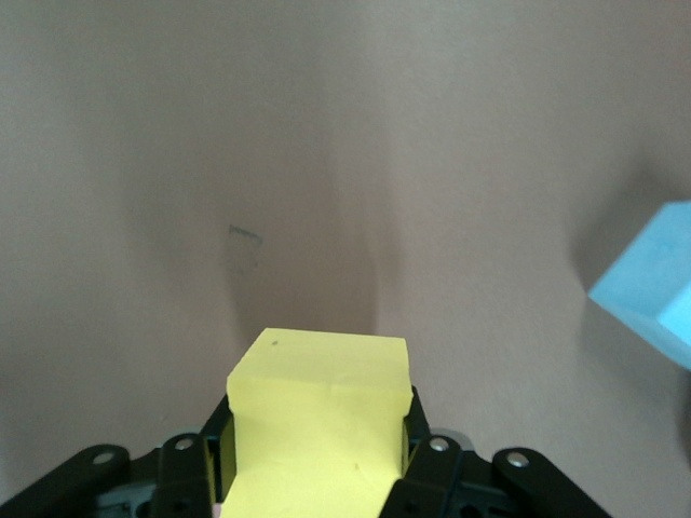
Euclidean distance the surface at (218, 282) to the light blue cube @ (654, 290) - 21.2 cm.
the light blue cube @ (654, 290) depth from viewpoint - 17.6 cm.
the surface at (587, 75) camera depth - 20.9 cm.
the surface at (218, 282) distance from lens - 23.6 cm.
